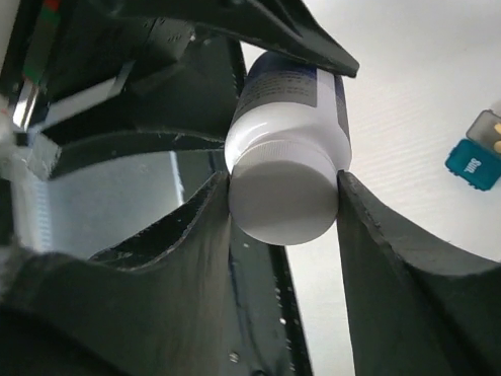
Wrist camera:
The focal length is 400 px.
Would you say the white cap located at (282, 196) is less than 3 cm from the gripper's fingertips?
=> yes
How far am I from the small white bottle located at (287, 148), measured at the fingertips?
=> about 22 mm
